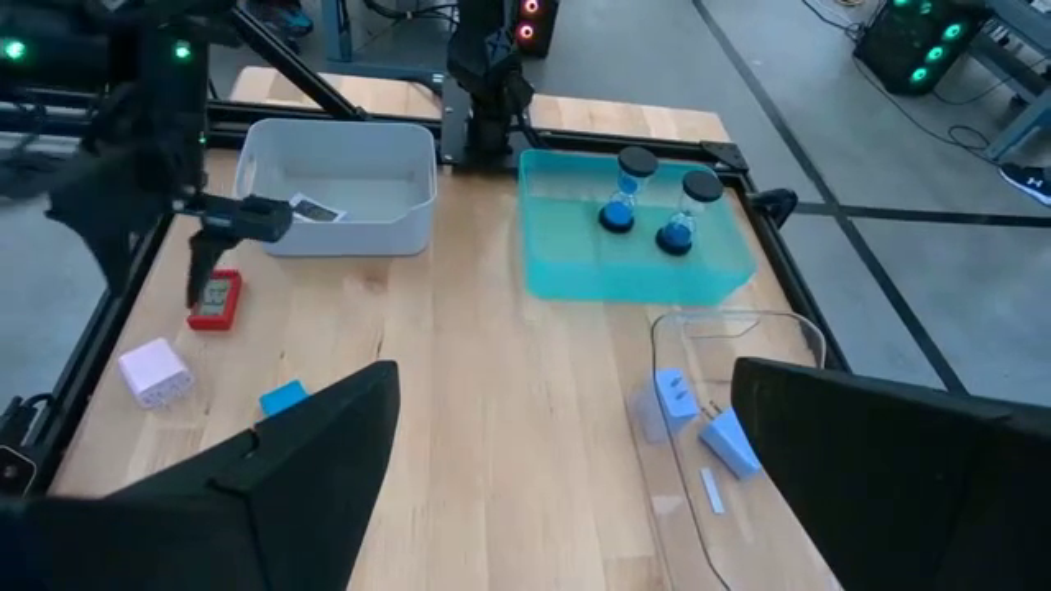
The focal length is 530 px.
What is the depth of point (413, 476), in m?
0.45
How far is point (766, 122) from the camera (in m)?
2.59
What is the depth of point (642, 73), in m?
2.69
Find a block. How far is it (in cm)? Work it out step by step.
Location: (158, 378)
Opposite edges: (142, 345), (169, 401)
Size in pixels = √((169 − 142)² + (401 − 345)²) = 62 px
Actual size ≈ 5.3 cm
Depth = focal length × actual size ÷ size in pixels = 530 × 5.3 ÷ 62 = 45.3 cm
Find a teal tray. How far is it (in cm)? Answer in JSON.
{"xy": [621, 268], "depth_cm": 56.2}
